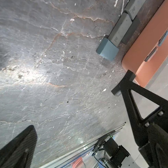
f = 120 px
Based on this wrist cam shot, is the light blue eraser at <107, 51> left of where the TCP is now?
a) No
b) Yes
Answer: a
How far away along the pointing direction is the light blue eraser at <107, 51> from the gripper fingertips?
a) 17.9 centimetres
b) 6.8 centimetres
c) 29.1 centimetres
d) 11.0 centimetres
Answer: d
